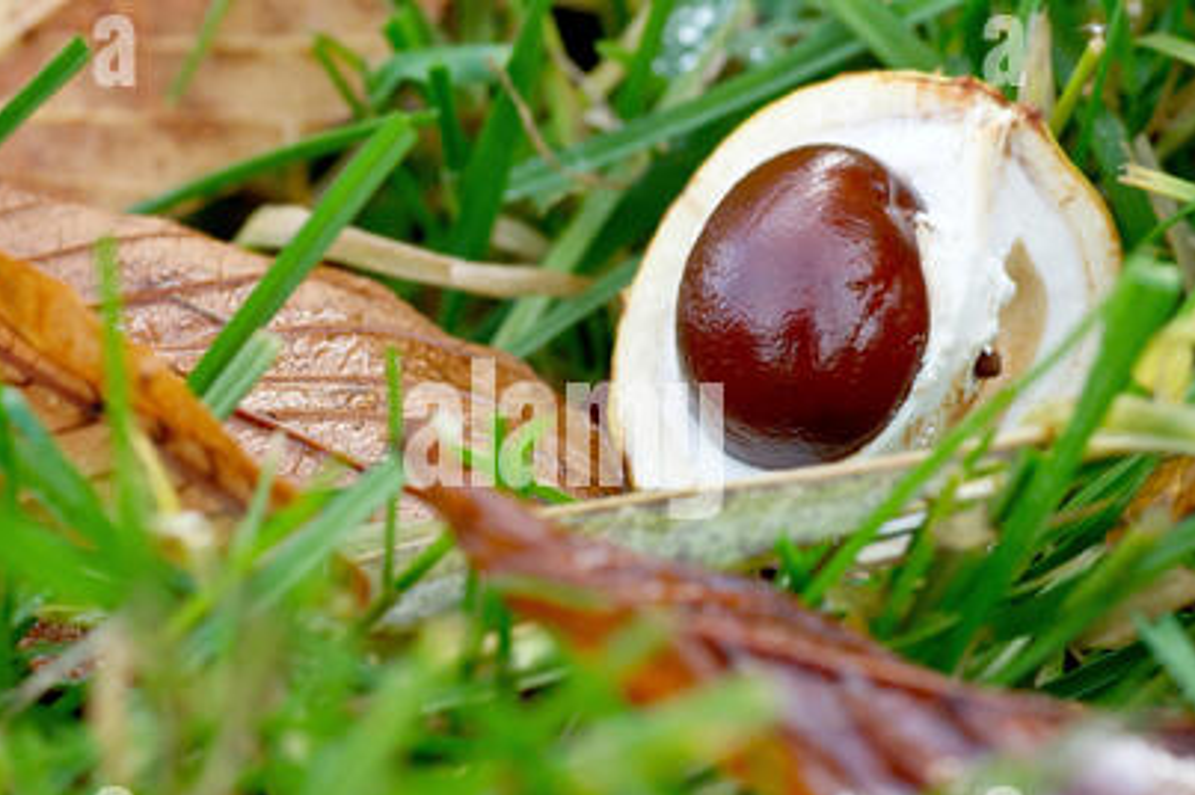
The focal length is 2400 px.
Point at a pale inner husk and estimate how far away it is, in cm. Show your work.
Location: (956, 247)
Opposite edges: (612, 396), (1080, 182)
Apparent size = sqrt((1080 - 612)**2 + (396 - 182)**2) = 515 px
Actual size ~ 5.3 cm
Depth = focal length * actual size / apparent size = 2400 * 5.3 / 515 = 24.7 cm
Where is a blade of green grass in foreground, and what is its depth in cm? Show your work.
Location: (1066, 455)
Opposite edges: (953, 665), (1163, 265)
Apparent size = sqrt((1163 - 953)**2 + (665 - 265)**2) = 452 px
Actual size ~ 3.6 cm
Depth = focal length * actual size / apparent size = 2400 * 3.6 / 452 = 19.1 cm
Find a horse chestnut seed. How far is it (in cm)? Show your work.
Location: (808, 307)
Opposite edges: (784, 467), (828, 146)
Apparent size = sqrt((828 - 784)**2 + (467 - 146)**2) = 324 px
Actual size ~ 3.2 cm
Depth = focal length * actual size / apparent size = 2400 * 3.2 / 324 = 23.7 cm
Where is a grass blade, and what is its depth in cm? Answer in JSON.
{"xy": [22, 108], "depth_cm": 24.9}
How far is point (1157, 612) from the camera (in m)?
0.201
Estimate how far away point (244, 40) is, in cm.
31.2
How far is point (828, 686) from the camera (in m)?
0.177
